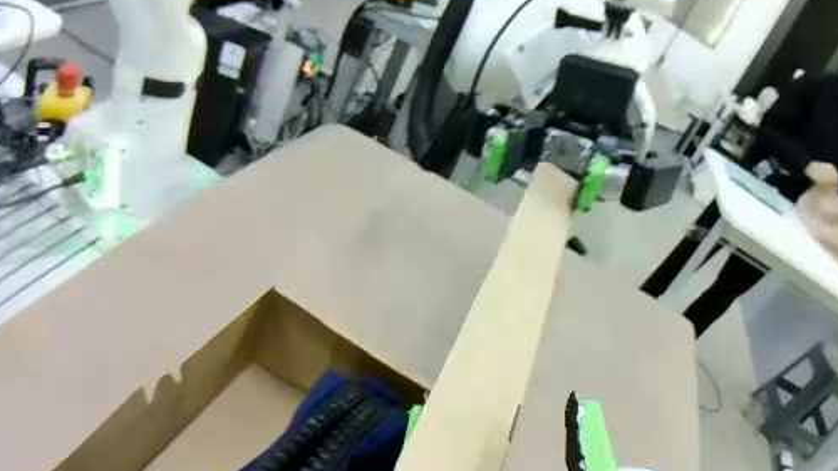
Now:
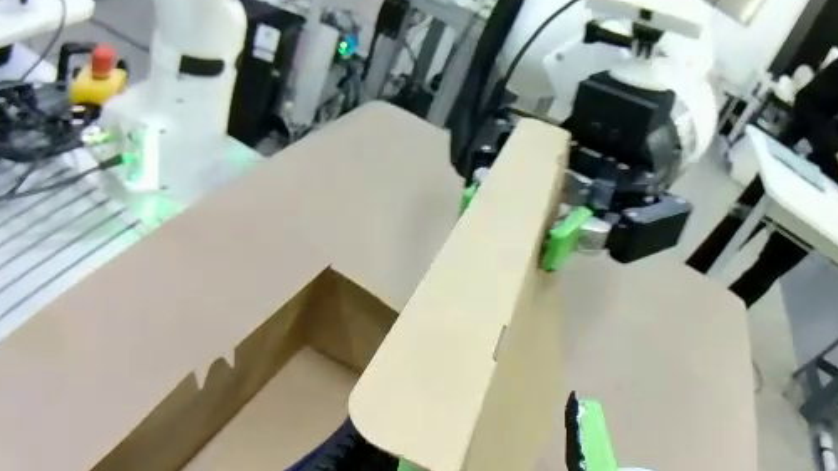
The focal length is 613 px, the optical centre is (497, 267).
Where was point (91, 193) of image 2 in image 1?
[54, 209]
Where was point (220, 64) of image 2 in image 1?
[181, 86]
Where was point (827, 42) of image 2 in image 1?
[792, 64]
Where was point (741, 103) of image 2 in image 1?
[705, 124]
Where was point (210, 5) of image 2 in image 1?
[172, 29]
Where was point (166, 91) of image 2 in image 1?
[128, 111]
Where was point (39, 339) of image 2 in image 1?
[0, 352]
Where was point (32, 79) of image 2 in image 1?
[0, 93]
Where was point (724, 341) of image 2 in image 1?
[670, 362]
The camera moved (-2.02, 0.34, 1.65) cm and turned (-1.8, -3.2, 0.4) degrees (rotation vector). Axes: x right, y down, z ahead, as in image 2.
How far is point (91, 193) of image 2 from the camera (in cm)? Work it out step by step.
In image 1: (54, 209)
Lens distortion: too large to triangulate
Depth ≈ 64.2 cm
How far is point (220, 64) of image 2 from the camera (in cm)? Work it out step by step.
In image 1: (181, 86)
Lens distortion: too large to triangulate
Depth ≈ 63.0 cm
